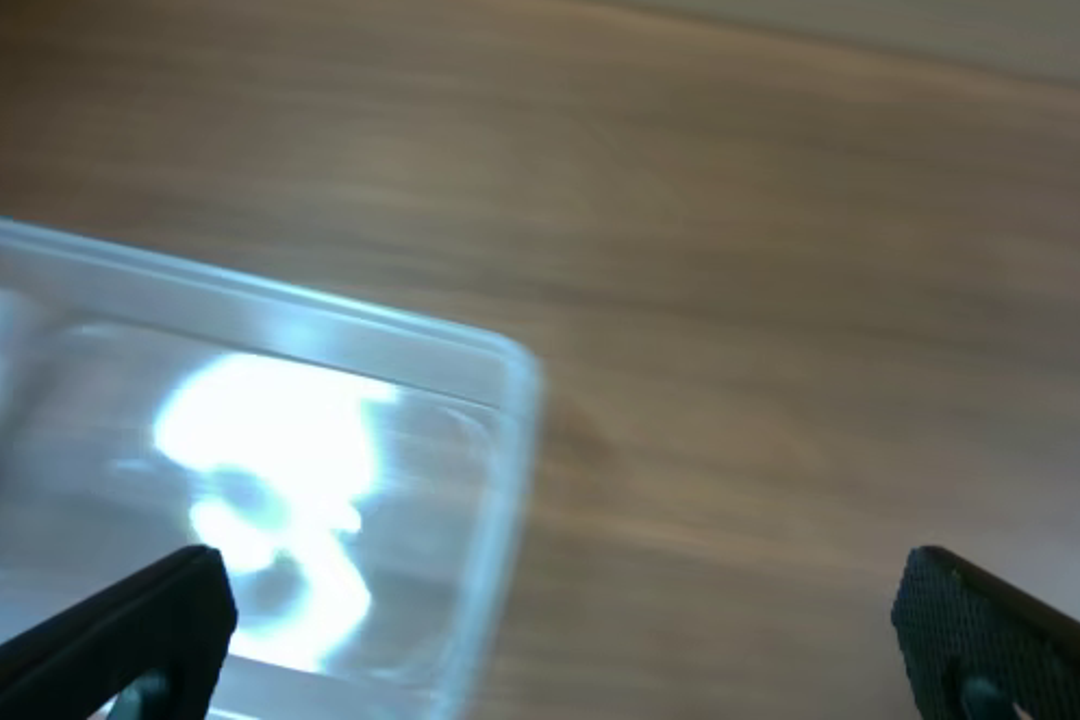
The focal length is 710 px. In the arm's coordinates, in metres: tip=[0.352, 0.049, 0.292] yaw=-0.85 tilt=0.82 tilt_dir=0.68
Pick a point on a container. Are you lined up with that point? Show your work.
Container: at (142, 403)
Where the gripper would land if lowered straight down: (542, 594)
Gap right in the image: about -0.233 m
Gap up in the image: about 0.101 m
Image right, in the arm's axes = (cos(yaw), sin(yaw)) = (cos(-0.85), sin(-0.85)) = (0.660, -0.751)
Image up, in the arm's axes = (-sin(yaw), cos(yaw)) = (0.751, 0.660)
Move = gap right * image right + gap up * image up = -0.233 * (0.660, -0.751) + 0.101 * (0.751, 0.660) = (-0.078, 0.242) m
Target = tip + move = (0.352, 0.049) + (-0.078, 0.242) = (0.274, 0.291) m
Distance to move = sqrt((-0.078)^2 + 0.242^2) = 0.254 m
Lined up (within 0.02 m)? 0.254 >= 0.02, so no
